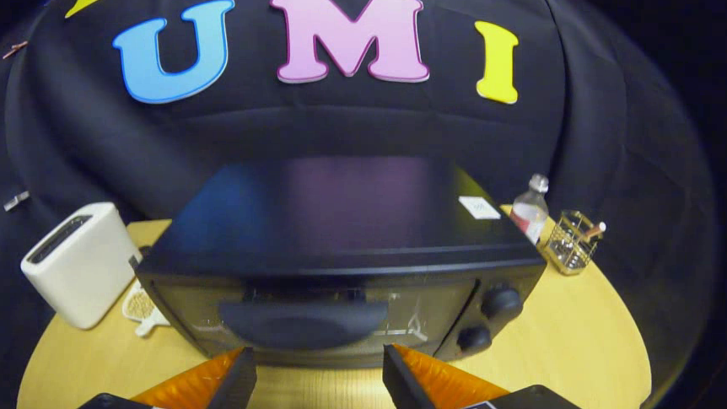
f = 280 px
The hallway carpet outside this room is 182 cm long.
1. Report the depth value at the surface at (139, 387). (Unit: centimetres) A rough figure will do.
17 cm
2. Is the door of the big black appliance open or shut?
The door is shut.
3. closest to cam between the black toaster oven at pixel (341, 249) and the white pop-up toaster at pixel (81, 263)?
the black toaster oven
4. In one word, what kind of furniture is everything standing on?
Table
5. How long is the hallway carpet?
The hallway carpet is 182 cm long.
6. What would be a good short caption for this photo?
Robot gripper facing a black toaster oven
7. Judge whether the surface at (142, 302) lies more than 20 cm away from the camera. Yes or no?
yes
8. Tell me how much more distant the surface at (366, 69) is than the surface at (180, 275). (Unit: centimetres) A rough figure will do.
47 cm
